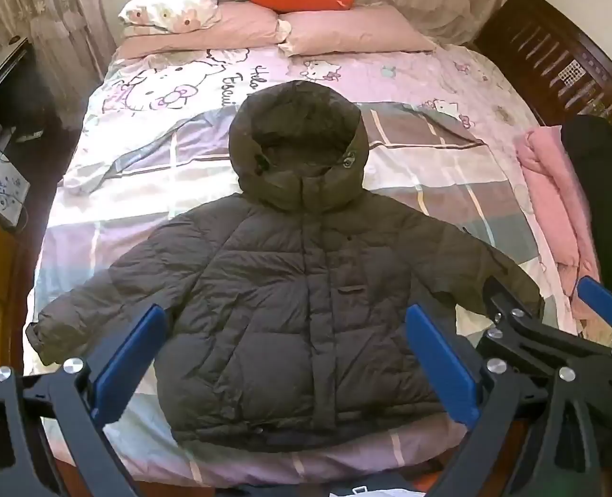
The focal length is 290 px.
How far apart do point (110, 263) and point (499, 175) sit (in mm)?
1152

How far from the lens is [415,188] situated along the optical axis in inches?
28.78

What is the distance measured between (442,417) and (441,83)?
3.828 feet

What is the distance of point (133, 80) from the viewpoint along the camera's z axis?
799 millimetres

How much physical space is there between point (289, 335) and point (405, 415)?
28.8 centimetres

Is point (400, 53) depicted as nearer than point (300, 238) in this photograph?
No

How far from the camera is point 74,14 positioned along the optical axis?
700 millimetres

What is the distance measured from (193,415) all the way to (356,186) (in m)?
0.579

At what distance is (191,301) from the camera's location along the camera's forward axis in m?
0.531

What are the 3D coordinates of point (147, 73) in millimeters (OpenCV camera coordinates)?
(-578, -640, 819)

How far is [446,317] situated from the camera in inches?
23.26

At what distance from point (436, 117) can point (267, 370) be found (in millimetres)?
914

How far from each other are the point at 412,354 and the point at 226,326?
372 mm

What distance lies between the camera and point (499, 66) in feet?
3.831

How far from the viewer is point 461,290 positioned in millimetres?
603

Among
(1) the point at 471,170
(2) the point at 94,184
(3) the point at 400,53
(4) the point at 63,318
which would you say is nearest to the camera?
(4) the point at 63,318

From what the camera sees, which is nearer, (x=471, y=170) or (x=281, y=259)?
(x=281, y=259)

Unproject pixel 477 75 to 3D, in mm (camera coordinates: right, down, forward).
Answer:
(871, -822, 1073)

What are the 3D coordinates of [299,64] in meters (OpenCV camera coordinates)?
(-0.014, -0.669, 0.917)

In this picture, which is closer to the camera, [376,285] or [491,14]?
[376,285]

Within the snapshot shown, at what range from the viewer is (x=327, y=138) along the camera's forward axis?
660 millimetres

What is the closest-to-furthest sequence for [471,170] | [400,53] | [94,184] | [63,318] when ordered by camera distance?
[63,318]
[94,184]
[471,170]
[400,53]

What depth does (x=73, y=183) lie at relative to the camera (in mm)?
606
